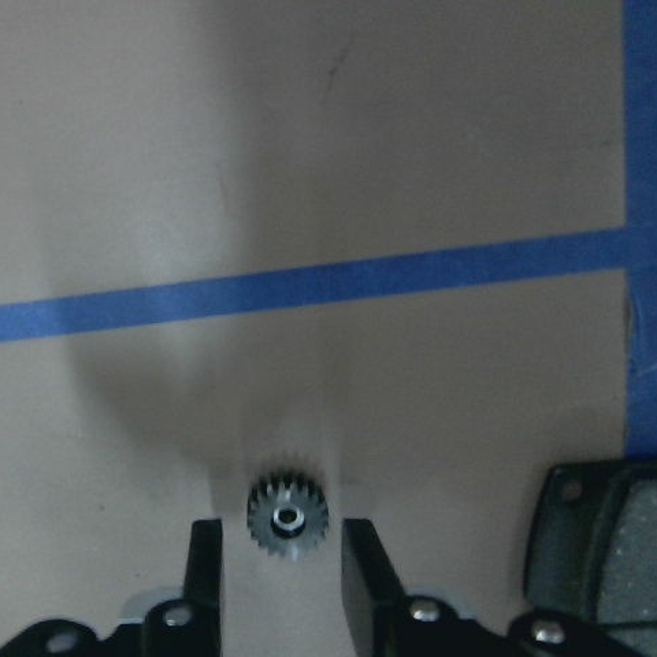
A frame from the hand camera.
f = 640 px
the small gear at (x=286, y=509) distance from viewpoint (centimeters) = 18.2
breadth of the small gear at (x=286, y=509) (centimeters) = 2.2
